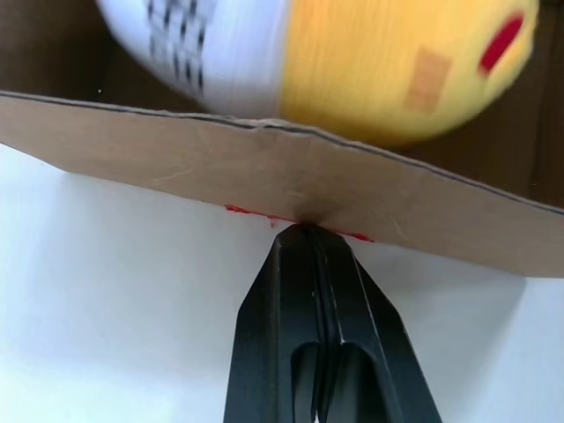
<question>Depth check: which is nearer the camera, the point at (194, 93) or the point at (491, 348)?</question>
<answer>The point at (194, 93)</answer>
<question>How far does the point at (471, 88) sit from the point at (255, 72)? Round it.</question>
<answer>2in</answer>
<question>Along the viewing direction, how far away is the point at (401, 109)? Round it.</question>
<answer>3in</answer>
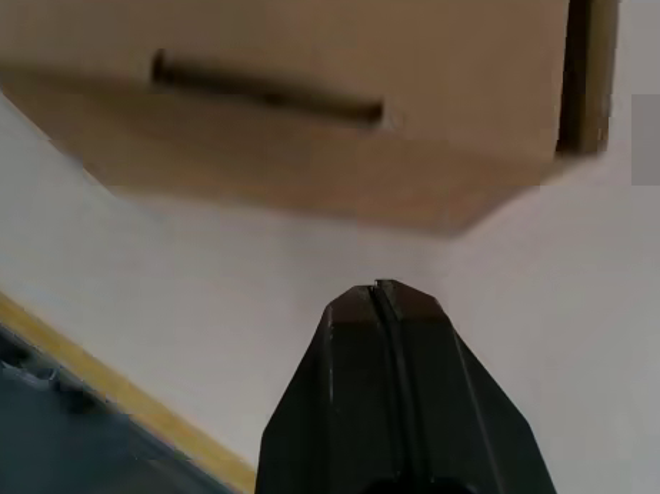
<question>Depth check: which is nearer the camera, the point at (467, 189) or the point at (443, 66)?</question>
<answer>The point at (443, 66)</answer>
<question>How far does the point at (467, 189) sit from the point at (319, 53)? Round it.</question>
<answer>2in</answer>
<question>Along the viewing direction, how far away is the point at (319, 53)? Round it.</question>
<answer>4in</answer>
